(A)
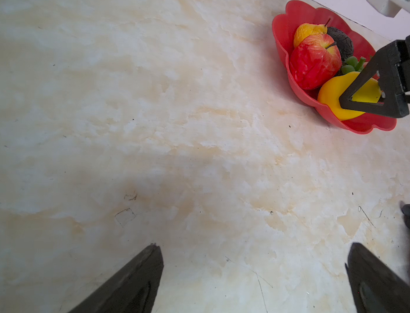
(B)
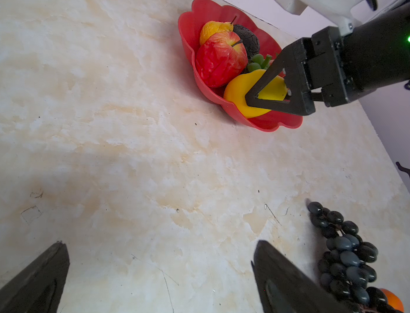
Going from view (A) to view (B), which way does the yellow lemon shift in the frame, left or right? left
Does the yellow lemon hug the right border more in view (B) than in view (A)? no
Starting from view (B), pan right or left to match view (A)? left
